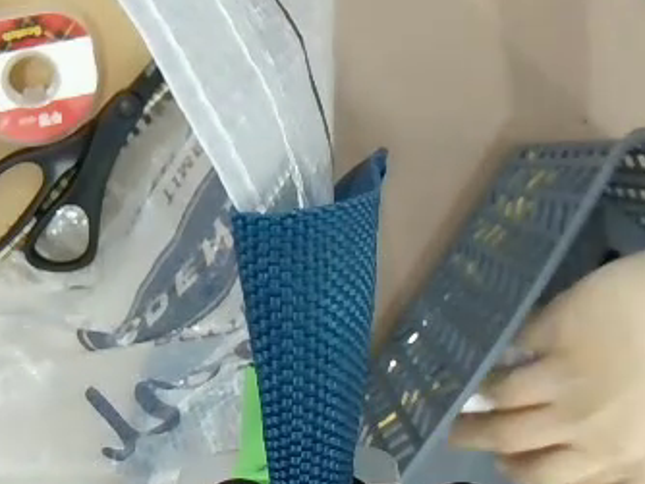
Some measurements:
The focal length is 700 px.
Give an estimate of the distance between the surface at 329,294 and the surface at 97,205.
0.265 m.

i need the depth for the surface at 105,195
0.342 m.

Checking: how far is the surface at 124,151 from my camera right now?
0.339 m.

